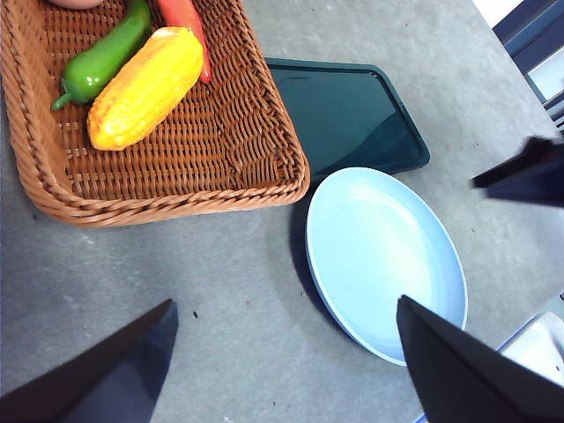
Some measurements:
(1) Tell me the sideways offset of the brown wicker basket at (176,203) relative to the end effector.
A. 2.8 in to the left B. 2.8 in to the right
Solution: A
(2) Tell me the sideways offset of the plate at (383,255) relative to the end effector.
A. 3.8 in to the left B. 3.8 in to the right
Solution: B
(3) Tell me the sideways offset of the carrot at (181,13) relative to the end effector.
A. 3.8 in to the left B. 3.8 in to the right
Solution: A
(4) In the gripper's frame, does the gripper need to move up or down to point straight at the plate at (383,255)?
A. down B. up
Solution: A
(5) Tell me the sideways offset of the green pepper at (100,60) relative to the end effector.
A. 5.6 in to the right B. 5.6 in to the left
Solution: B
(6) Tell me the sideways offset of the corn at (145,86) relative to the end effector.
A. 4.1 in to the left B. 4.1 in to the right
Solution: A
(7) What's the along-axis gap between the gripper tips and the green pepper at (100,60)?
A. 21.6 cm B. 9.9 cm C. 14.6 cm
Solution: A
